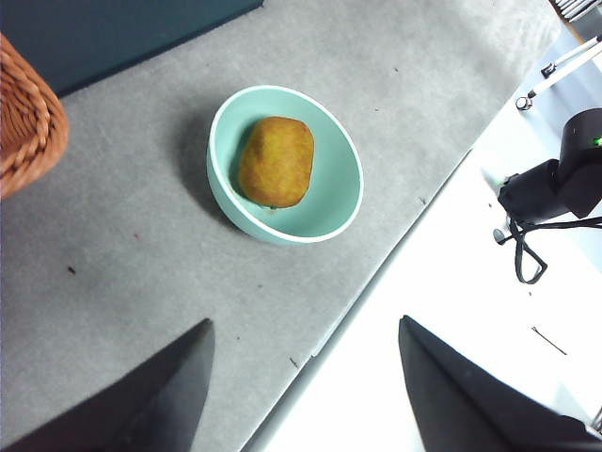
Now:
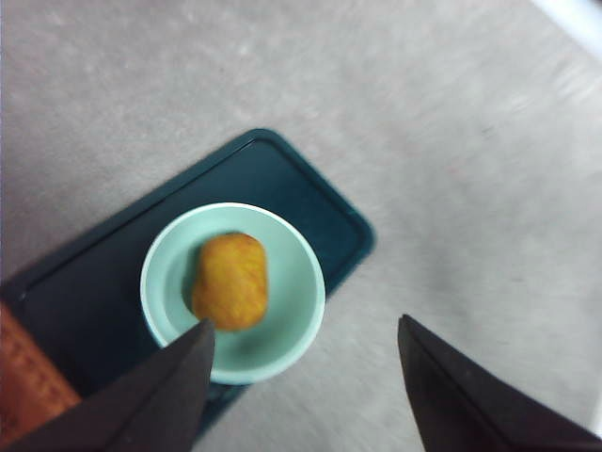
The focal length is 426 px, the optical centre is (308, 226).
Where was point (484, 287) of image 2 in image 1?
[368, 66]
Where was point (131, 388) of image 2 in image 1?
on the gripper
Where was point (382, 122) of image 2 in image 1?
out of view
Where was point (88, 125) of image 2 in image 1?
out of view
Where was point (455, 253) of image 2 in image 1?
[345, 33]
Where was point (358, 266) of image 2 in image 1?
[250, 13]
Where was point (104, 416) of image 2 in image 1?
on the gripper
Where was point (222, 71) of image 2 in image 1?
out of view
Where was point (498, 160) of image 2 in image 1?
out of view
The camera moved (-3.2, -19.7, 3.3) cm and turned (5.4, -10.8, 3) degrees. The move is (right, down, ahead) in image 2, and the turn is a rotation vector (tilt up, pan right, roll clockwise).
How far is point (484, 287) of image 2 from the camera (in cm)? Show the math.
Same point in image 1: (368, 66)
Lens distortion: small
Without the rotation = (368, 66) rotated by (-5.4, 10.8, -3) degrees = (442, 100)
Disparity in y = 100 - 287 = -187 px
Pixels from centre = 100 - 226 = -126 px
Depth = (focal length * move down - pixels from centre * move ahead) / disparity = (426 * (-19.7) - (-126) * 3.3) / (-187) = (-8392.2 - (-415.8)) / (-187) = -7976.4 / (-187) = 42.7 cm
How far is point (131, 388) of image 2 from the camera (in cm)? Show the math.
Same point in image 1: it moves with the camera, so can't triangulate
Depth by eye ≈ 8.4 cm
